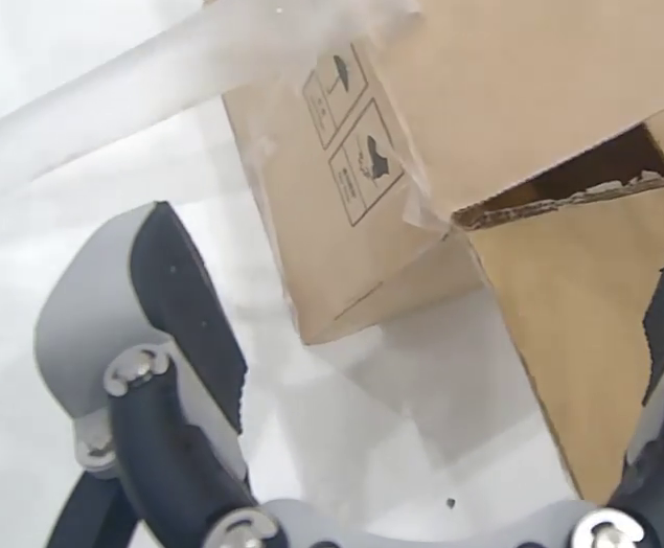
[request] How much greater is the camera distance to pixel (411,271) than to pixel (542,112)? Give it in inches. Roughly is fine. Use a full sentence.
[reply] The additional distance from the camera to pixel (411,271), beyond pixel (542,112), is 2 inches.
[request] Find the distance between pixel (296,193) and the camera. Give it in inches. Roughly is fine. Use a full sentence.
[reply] Pixel (296,193) appears at a camera distance of 10 inches.
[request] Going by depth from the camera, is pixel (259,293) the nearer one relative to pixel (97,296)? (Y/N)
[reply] N.
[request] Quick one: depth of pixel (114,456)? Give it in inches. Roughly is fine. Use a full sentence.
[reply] Measured from the camera, pixel (114,456) is 3 inches away.
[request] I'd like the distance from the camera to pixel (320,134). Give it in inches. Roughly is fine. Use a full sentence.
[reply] In this image, the depth of pixel (320,134) is roughly 9 inches.
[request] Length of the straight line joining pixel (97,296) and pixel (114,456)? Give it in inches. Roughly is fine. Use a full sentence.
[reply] Between pixel (97,296) and pixel (114,456), the distance is 1 inch.
